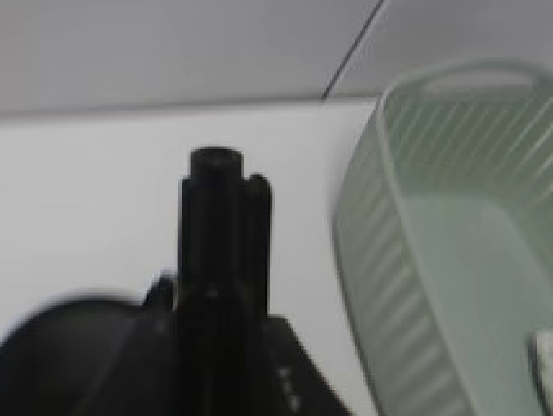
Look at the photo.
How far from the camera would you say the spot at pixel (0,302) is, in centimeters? 37.6cm
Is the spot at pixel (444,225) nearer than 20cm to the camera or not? No
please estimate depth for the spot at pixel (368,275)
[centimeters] 40.3cm
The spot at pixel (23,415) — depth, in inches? 10.3in
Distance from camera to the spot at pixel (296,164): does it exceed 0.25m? Yes
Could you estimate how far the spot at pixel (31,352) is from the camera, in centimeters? 26.9cm
